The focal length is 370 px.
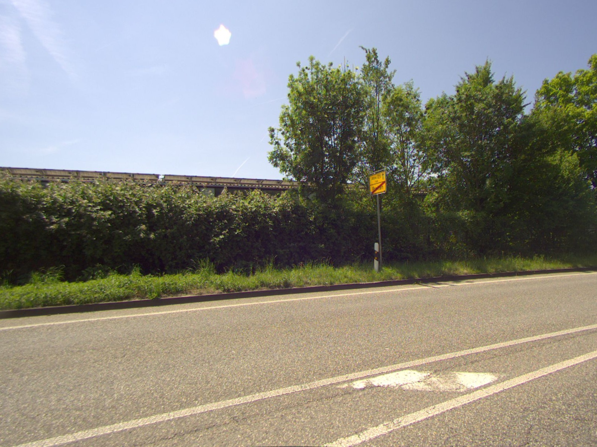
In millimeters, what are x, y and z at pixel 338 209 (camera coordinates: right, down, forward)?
(1508, -502, 13729)

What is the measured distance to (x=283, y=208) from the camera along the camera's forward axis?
11893mm

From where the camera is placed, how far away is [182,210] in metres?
9.65

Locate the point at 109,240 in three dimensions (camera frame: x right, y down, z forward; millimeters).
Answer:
(-4707, 416, 9118)

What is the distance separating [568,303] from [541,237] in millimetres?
14940

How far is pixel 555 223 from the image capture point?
20379 mm

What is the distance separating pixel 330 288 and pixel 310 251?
3406mm

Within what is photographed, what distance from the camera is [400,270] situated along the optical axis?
10488mm

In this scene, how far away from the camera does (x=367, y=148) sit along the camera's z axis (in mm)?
14867

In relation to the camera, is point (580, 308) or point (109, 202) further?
point (109, 202)

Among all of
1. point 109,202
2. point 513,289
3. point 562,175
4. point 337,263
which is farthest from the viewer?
point 562,175

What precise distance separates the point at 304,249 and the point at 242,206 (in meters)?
2.68

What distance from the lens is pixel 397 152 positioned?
15326mm

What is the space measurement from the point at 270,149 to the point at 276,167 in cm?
119

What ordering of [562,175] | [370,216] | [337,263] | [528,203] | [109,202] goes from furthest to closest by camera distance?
[528,203] → [562,175] → [370,216] → [337,263] → [109,202]

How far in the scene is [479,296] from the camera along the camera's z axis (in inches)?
312

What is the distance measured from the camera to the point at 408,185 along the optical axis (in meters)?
17.9

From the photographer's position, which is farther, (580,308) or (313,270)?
(313,270)

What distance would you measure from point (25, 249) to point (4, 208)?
1086mm

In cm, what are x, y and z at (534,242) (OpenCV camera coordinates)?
(1313, 103, 2058)

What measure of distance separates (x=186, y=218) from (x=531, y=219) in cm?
1842

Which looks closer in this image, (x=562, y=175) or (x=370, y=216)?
(x=370, y=216)

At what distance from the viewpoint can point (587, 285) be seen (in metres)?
9.72
